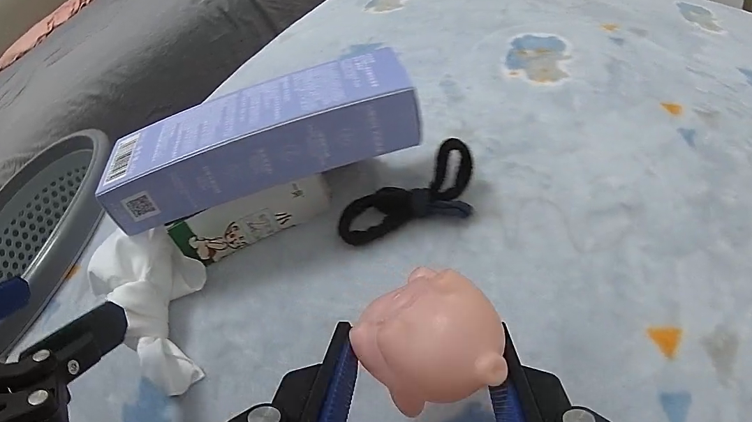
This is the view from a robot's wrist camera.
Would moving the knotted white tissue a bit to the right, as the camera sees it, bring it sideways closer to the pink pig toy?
yes
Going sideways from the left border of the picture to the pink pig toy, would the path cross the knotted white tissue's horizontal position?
yes
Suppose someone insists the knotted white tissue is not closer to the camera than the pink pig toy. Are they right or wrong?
right
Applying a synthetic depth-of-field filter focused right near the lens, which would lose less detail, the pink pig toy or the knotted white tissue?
the pink pig toy
